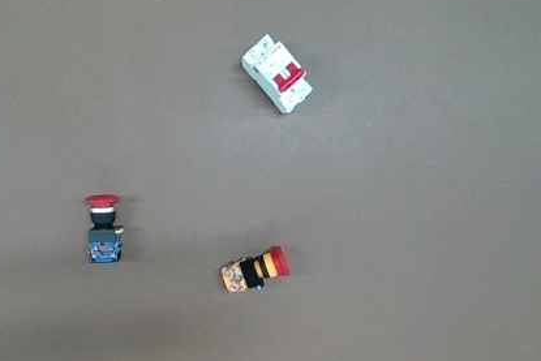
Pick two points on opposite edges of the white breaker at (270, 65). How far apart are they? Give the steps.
Real size ≈ 7.7 cm
Endpoints: (254, 46), (301, 101)
Size in pixels = √((301 − 254)² + (101 − 46)²) = 72 px
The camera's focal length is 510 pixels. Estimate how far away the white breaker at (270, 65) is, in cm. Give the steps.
Depth = focal length × real size / size in pixels = 510 × 7.7 / 72 = 54.5 cm
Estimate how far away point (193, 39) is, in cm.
58.0
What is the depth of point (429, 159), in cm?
59.9
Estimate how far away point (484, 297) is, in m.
0.62
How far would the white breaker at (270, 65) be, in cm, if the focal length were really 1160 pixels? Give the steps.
Depth = focal length × real size / size in pixels = 1160 × 7.7 / 72 = 124.1 cm
